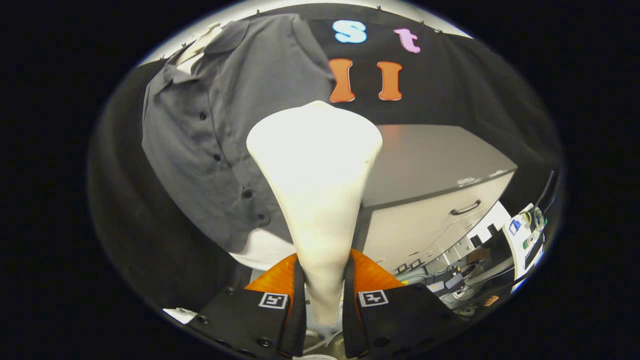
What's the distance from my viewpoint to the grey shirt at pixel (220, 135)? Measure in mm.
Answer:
From the viewpoint of this photo, the grey shirt at pixel (220, 135) is 224 millimetres away.
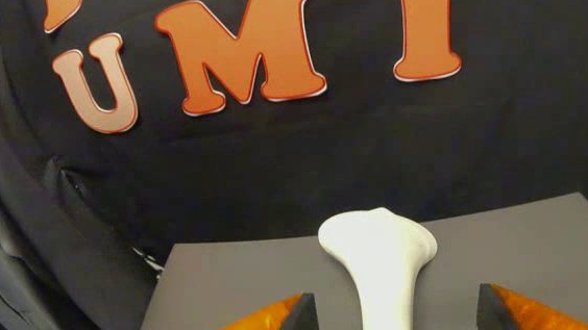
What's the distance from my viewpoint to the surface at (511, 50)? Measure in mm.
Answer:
From the viewpoint of this photo, the surface at (511, 50) is 735 millimetres away.
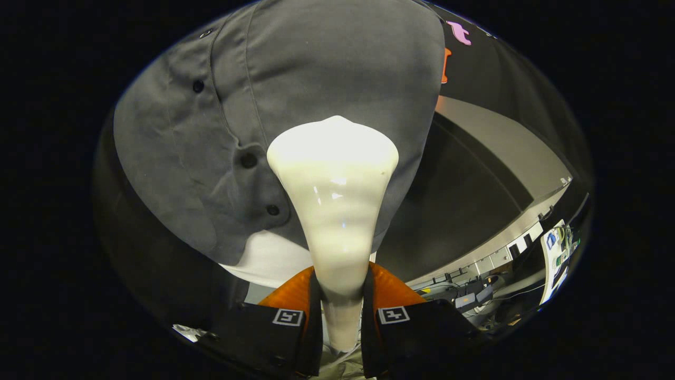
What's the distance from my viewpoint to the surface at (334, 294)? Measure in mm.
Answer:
From the viewpoint of this photo, the surface at (334, 294) is 94 millimetres away.
